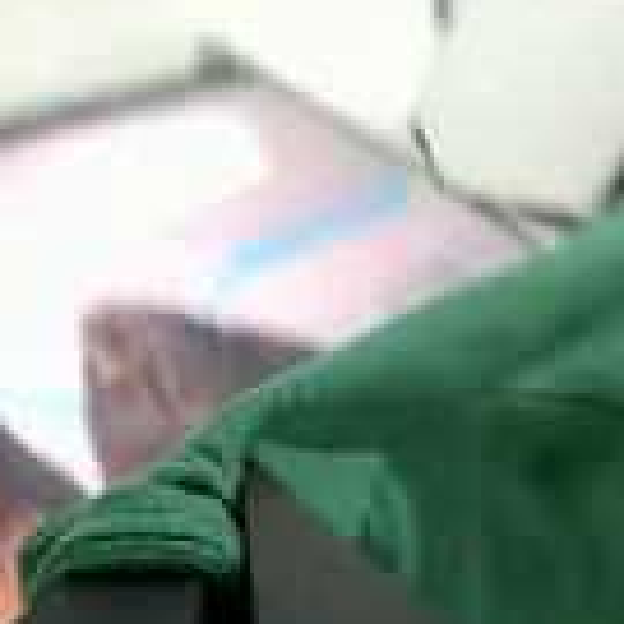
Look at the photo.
Which has the larger distance to the camera, the spot at [67, 446] or the spot at [362, 265]?
=> the spot at [362, 265]
From where this photo was taken, how far away is the spot at [270, 251] in cm?
=> 117.1 cm
Is the gap between the camera and the spot at [117, 270] smaller than 300 cm? Write 1 for yes and 0 for no.
=> 1
is the spot at [168, 270] more distant from the lens than the spot at [376, 228]
Write 1 for yes and 0 for no.
=> 0
what depth is the spot at [312, 330] at
Answer in cm.
=> 108.4 cm
